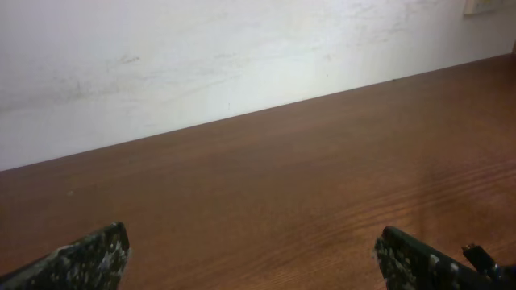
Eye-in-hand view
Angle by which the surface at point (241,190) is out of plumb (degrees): 90 deg
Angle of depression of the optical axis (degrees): 30 deg
